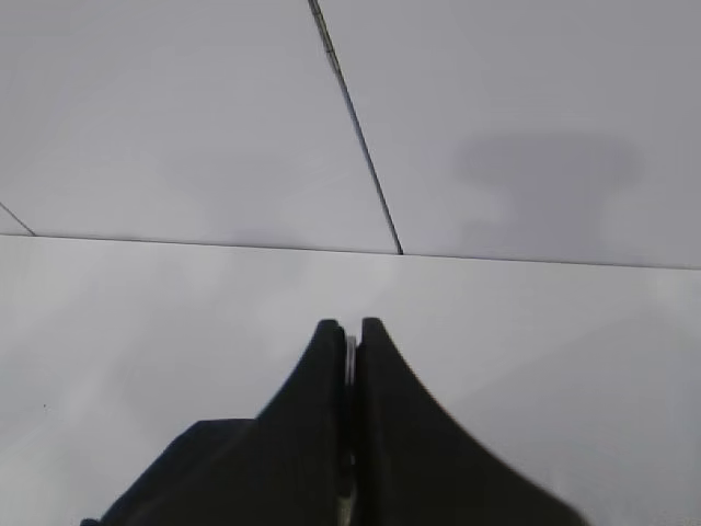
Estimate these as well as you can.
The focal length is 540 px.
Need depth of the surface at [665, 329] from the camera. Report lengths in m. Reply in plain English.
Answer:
The surface at [665, 329] sits 0.315m from the camera.
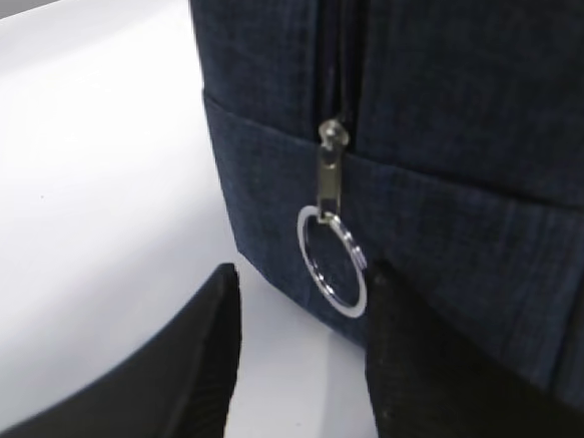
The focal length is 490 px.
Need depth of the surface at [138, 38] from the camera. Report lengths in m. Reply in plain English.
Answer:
The surface at [138, 38] sits 0.438m from the camera.
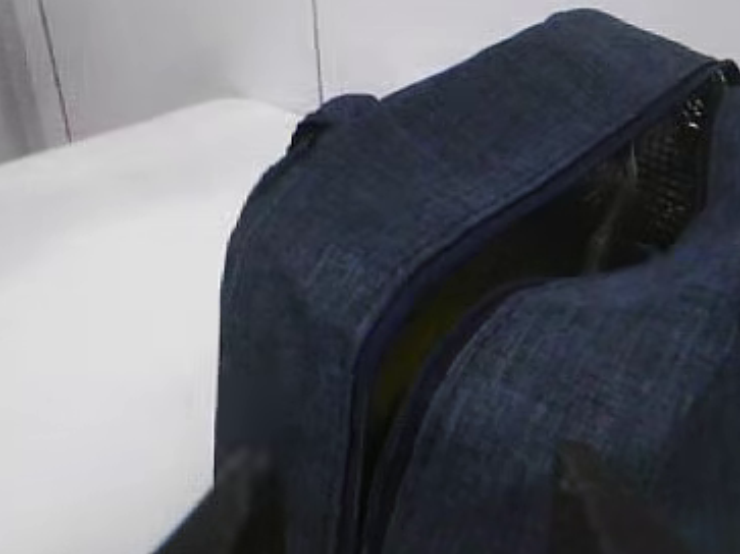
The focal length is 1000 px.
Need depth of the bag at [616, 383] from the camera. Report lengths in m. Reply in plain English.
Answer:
The bag at [616, 383] sits 0.187m from the camera.
